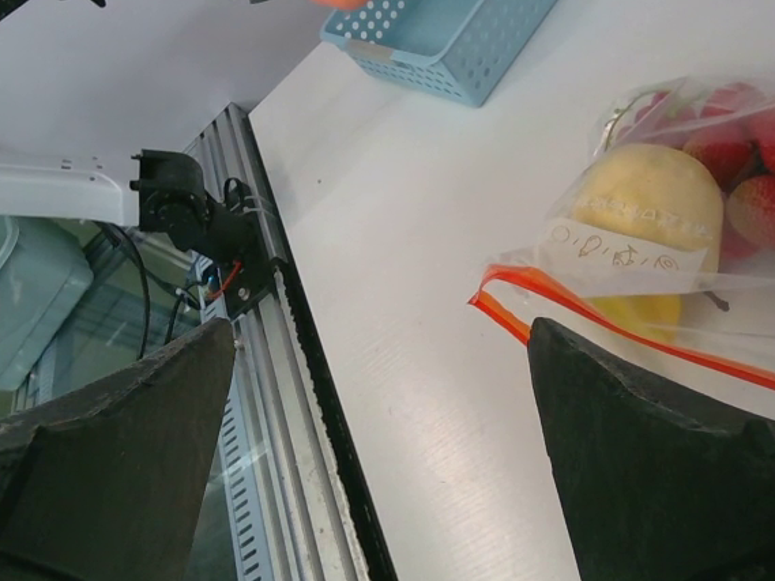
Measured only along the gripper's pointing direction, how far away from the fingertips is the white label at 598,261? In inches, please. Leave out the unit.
3.5
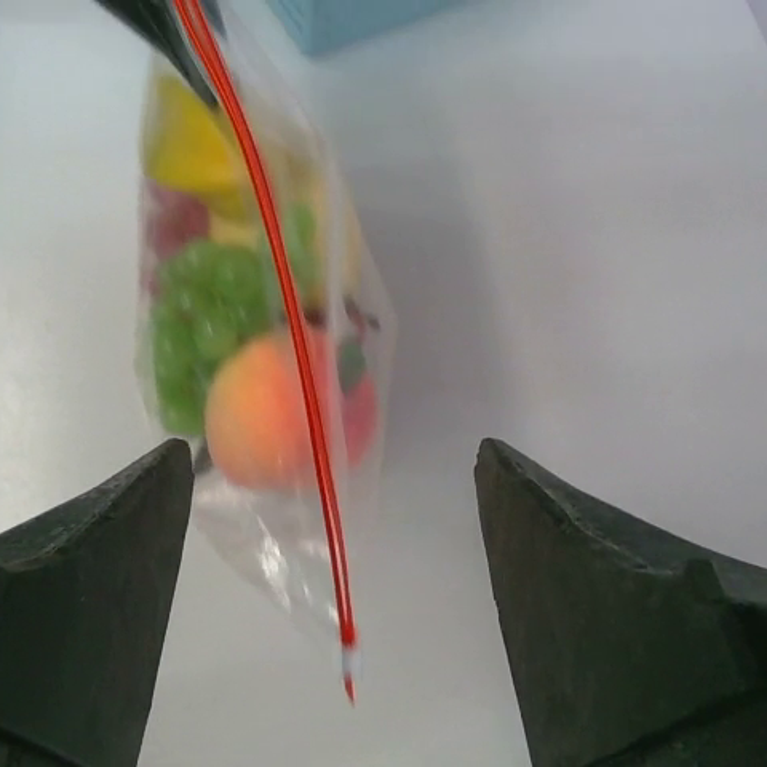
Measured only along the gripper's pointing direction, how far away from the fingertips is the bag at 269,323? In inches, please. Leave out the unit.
3.9
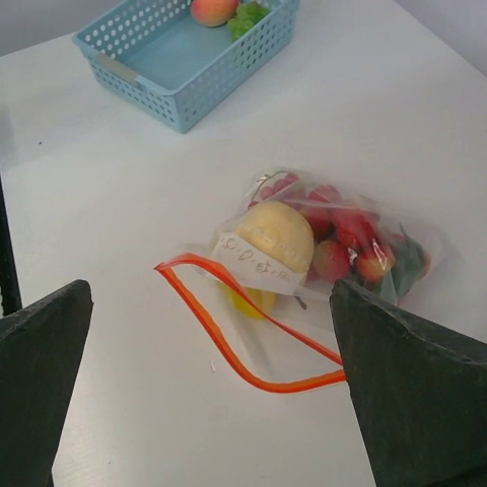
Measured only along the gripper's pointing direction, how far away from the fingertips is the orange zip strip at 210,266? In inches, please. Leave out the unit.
3.5
